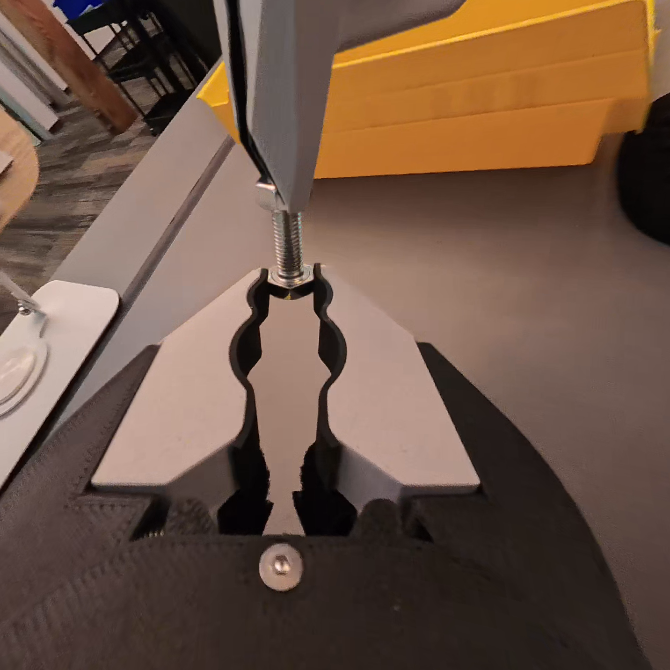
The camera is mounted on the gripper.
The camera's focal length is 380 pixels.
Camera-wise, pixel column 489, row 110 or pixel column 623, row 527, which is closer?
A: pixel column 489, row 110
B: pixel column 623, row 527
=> B
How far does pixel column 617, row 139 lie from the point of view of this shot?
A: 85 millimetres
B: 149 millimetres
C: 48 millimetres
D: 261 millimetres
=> D
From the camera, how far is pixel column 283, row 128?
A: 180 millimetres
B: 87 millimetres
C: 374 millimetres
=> B
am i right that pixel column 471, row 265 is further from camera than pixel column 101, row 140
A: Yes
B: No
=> B
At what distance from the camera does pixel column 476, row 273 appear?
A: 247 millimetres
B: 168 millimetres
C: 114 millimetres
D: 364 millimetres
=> A
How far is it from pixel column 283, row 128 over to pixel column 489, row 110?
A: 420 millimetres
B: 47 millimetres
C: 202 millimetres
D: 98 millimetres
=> C
